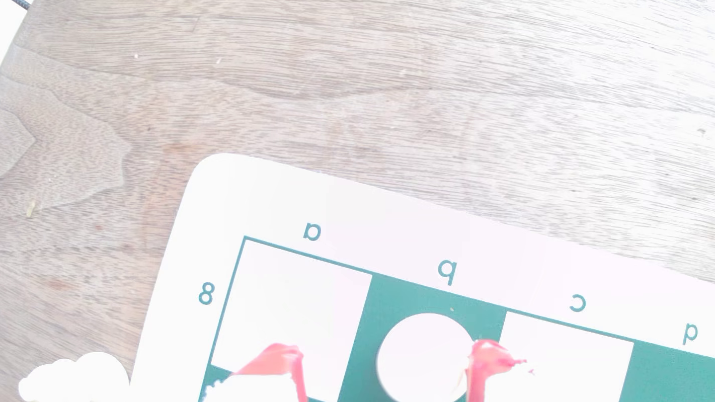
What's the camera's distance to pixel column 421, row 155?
17.4 cm

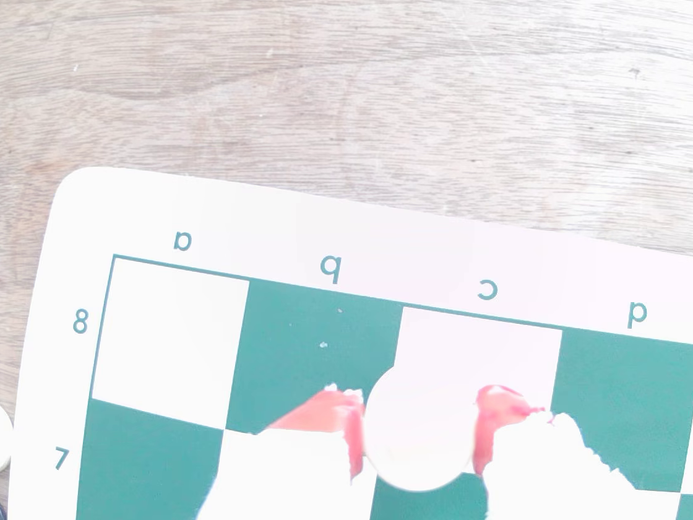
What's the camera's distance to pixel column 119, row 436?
18.0 cm

